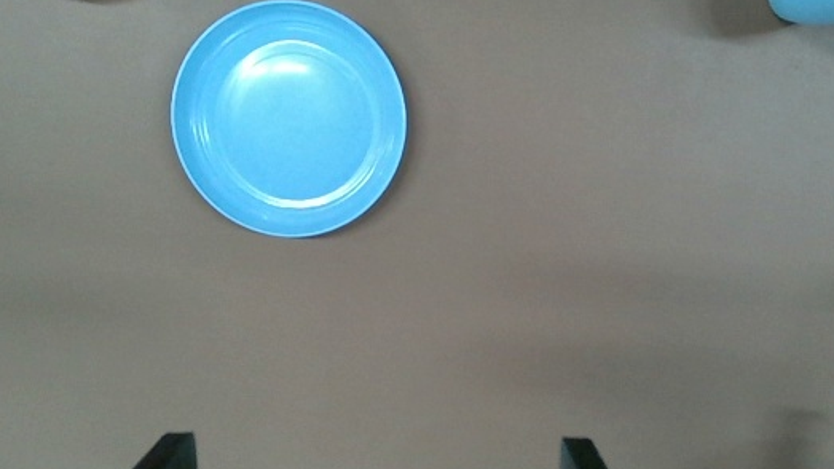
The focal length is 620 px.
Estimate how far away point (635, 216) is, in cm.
56.0
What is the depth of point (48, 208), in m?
0.557
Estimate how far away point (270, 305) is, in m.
0.575
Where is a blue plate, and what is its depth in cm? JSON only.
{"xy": [287, 98], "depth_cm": 53.7}
